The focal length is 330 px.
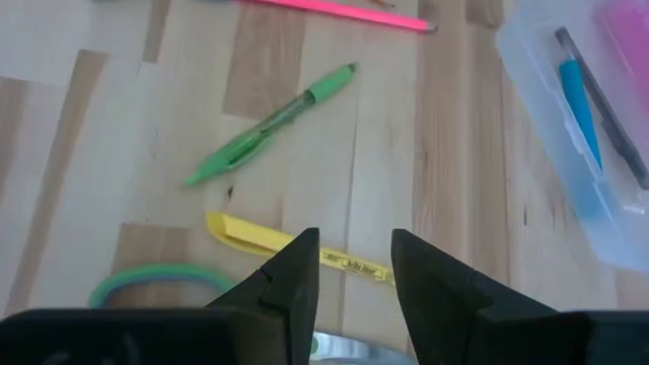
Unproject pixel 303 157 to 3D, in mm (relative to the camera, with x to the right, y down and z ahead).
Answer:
(-14, -18, 216)

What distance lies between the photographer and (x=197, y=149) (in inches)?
7.95

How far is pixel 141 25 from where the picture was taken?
0.683 ft

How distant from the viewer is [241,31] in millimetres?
223

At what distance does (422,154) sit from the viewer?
0.237 m

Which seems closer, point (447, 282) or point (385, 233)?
point (447, 282)

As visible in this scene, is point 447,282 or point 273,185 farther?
point 273,185

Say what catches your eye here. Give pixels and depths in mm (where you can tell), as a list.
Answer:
- yellow pen (254,234): 191 mm
- bright green pen (266,128): 209 mm
- pink pencil (335,12)
- blue pen (579,90): 262 mm

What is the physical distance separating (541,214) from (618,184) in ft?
0.263

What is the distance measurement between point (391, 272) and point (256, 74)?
0.514ft

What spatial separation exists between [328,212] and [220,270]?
7.4 centimetres

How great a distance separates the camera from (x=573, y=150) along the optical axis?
0.760ft

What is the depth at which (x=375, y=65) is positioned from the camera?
0.242 metres

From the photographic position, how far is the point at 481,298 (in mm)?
62

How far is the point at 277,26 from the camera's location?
230 millimetres

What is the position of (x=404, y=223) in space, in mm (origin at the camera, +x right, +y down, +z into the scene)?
(54, 26, 224)

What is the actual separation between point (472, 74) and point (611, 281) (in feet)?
0.640

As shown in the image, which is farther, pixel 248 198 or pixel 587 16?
pixel 587 16
